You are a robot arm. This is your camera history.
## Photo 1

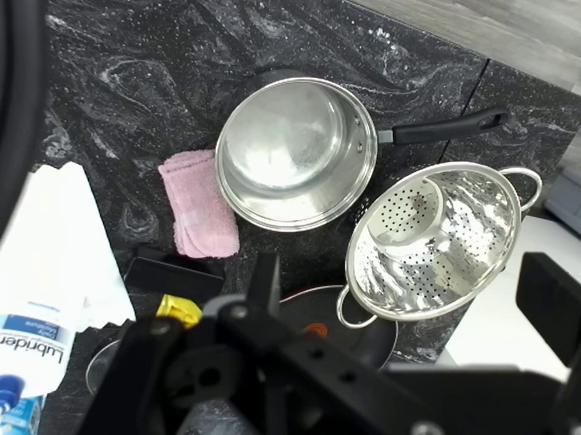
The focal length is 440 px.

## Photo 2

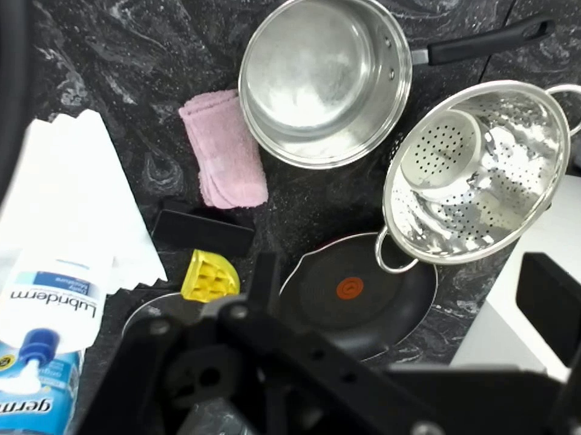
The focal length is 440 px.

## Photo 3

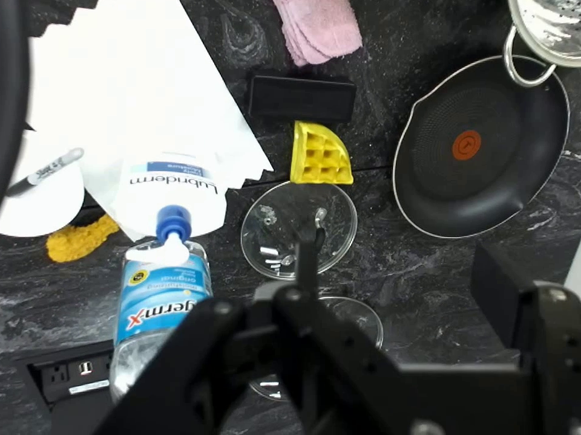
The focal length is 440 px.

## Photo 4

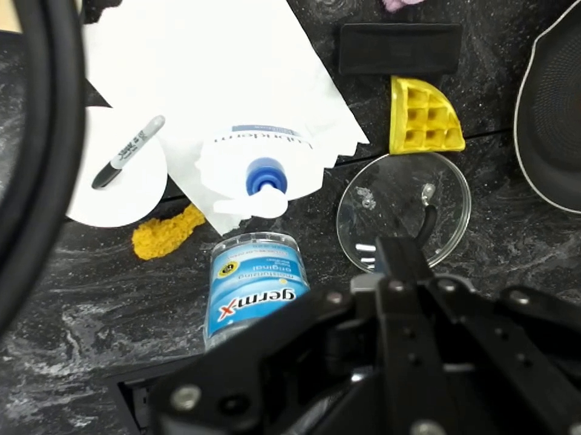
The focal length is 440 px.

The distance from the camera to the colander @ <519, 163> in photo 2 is 533 millimetres.
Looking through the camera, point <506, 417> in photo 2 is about 80 millimetres away.
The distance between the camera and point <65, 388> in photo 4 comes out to 575 millimetres.
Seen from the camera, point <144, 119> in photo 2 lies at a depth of 513 millimetres.
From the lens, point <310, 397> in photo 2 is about 84 millimetres away.
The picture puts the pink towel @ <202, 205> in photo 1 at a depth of 558 millimetres.
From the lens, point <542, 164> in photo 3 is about 640 millimetres away.
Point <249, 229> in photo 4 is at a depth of 524 millimetres.
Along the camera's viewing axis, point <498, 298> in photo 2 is 834 millimetres out.
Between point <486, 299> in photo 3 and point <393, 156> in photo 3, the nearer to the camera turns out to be point <486, 299> in photo 3.
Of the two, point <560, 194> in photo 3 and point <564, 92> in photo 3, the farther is point <560, 194> in photo 3.
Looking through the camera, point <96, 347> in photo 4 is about 558 millimetres away.
